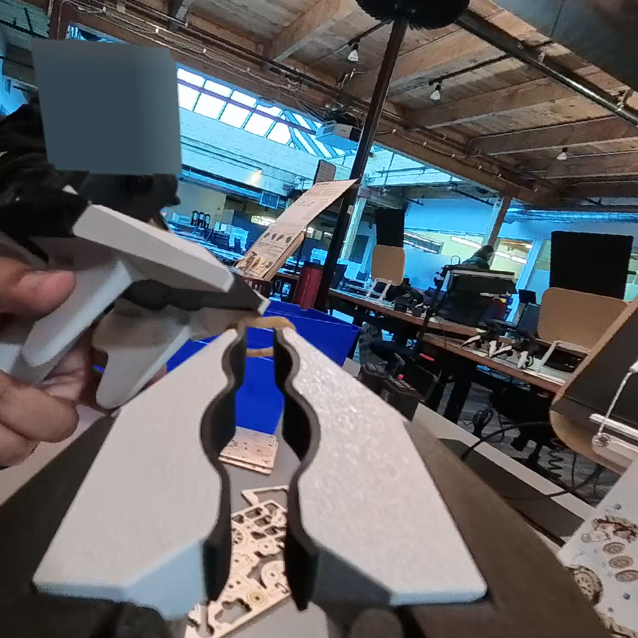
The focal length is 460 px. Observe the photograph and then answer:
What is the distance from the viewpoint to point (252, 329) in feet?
1.659

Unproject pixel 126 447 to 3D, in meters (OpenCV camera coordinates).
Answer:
(-0.037, 0.024, 0.081)

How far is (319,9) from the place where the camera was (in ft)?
16.973

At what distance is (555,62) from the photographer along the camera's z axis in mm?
5143

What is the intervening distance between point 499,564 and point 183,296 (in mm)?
133

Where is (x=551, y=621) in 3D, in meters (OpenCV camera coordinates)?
(0.030, 0.040, 0.061)

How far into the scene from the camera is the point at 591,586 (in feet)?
1.166

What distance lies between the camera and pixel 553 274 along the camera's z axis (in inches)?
80.16

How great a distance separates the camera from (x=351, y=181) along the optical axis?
1.448 m

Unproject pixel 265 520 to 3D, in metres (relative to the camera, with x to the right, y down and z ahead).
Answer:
(-0.050, 0.178, 0.382)

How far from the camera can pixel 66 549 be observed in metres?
0.060

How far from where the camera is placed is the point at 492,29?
4.415m

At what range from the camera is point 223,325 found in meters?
0.161

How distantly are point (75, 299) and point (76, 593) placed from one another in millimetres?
113
